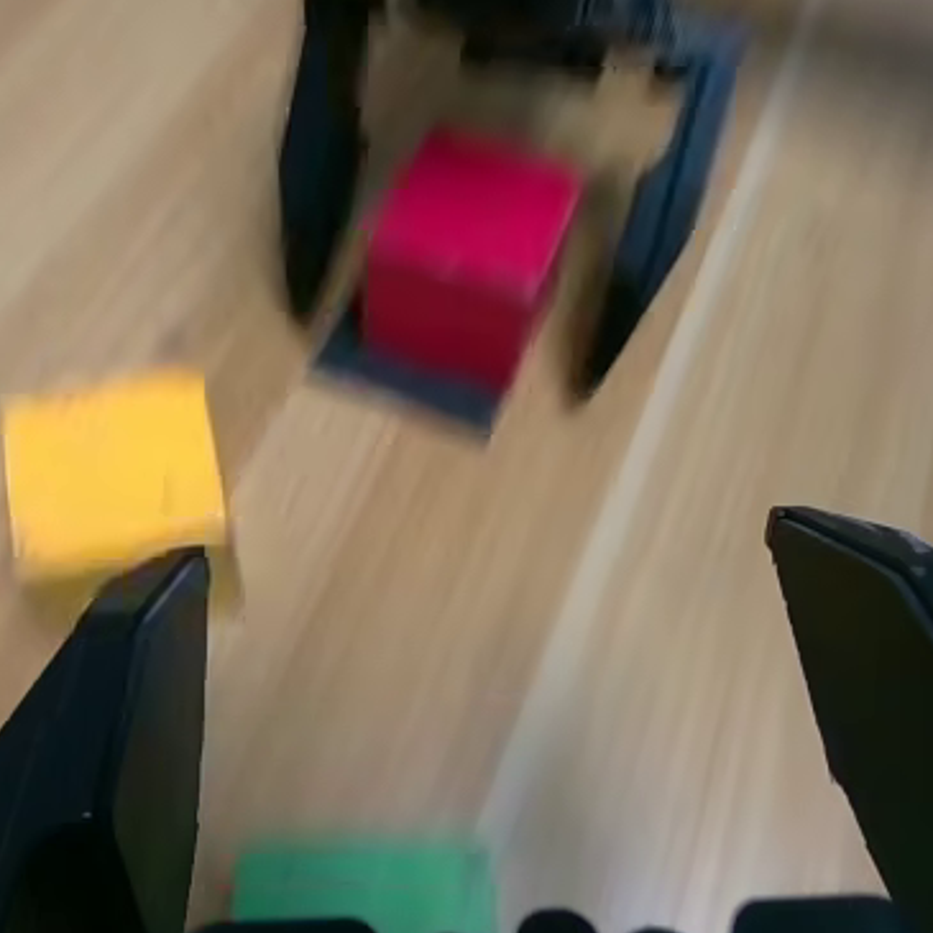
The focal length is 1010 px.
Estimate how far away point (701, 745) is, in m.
0.21
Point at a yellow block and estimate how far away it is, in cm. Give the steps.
Location: (108, 466)
Edges: (8, 508), (221, 480)
Size in pixels = √((221 - 8)² + (508 - 480)²) = 215 px
True size ≈ 3.9 cm
Depth = focal length · true size / size in pixels = 1010 · 3.9 / 215 = 18.3 cm
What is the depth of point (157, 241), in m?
0.27
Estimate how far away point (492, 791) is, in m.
0.20
